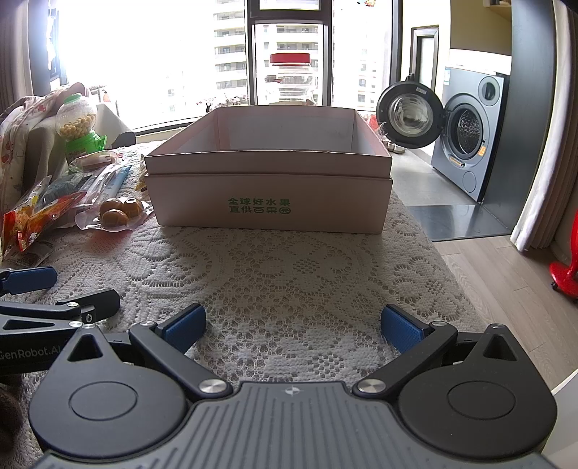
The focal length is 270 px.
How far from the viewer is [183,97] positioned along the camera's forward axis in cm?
210.9

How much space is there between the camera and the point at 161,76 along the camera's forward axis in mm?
1945

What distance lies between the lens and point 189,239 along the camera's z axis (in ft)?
0.691

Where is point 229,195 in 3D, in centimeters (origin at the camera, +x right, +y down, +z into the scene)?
(-4.7, -3.8, 20.2)

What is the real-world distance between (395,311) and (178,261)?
0.495ft

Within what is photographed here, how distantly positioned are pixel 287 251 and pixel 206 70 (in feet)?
8.275

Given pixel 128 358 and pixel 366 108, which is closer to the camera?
pixel 128 358

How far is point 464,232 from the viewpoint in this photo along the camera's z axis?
3.669 feet

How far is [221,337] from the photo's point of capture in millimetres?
141

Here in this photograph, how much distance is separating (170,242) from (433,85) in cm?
218.3

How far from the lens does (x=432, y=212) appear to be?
126.5 cm

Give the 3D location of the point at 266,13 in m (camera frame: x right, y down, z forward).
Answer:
(-0.208, -1.923, 1.629)

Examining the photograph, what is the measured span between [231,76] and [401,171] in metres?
1.696

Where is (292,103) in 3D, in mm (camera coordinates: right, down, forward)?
(2, -206, 357)

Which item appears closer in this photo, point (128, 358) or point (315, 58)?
point (128, 358)

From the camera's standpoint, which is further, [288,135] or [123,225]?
[288,135]

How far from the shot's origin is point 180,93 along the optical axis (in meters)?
2.082

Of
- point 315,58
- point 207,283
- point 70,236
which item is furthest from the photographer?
point 315,58

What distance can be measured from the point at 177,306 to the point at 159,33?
107.93 inches

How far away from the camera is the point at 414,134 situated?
5.405ft

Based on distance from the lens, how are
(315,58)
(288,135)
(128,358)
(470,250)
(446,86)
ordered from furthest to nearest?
(315,58) → (446,86) → (470,250) → (288,135) → (128,358)

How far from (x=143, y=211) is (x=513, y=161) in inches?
61.22

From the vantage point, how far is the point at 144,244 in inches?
8.11
